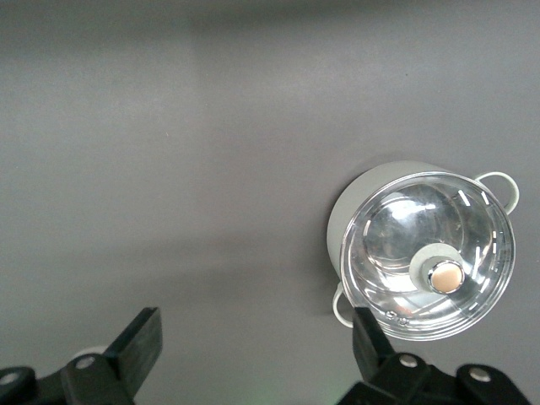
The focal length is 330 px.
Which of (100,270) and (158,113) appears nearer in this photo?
(158,113)

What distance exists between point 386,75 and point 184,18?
0.333 m

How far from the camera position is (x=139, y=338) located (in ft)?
0.420

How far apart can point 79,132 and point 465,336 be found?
0.793m

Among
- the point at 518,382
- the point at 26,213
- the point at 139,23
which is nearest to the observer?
the point at 139,23

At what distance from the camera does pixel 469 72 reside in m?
0.521

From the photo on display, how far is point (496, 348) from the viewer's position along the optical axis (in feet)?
2.040

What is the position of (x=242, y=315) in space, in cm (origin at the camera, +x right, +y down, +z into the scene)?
(-5.6, 21.0, 61.4)

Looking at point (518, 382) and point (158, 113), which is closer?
point (158, 113)

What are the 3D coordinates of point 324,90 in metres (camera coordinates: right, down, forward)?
(0.085, -0.184, 0.530)

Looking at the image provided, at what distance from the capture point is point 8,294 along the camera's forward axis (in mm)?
612

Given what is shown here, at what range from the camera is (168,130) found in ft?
1.790

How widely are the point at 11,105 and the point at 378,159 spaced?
0.623m

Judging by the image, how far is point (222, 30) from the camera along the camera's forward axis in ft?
1.685

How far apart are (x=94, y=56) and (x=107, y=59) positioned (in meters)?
0.022

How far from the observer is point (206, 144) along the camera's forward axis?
550mm

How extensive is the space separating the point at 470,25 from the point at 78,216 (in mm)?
726

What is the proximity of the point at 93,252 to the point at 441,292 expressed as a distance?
570 millimetres

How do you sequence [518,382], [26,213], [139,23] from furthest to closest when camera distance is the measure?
[518,382] > [26,213] > [139,23]

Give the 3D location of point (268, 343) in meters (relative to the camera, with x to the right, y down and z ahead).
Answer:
(-0.007, 0.270, 0.627)

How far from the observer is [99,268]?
1.964 feet

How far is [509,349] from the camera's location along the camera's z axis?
2.040 feet

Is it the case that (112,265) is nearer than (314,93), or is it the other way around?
(314,93)
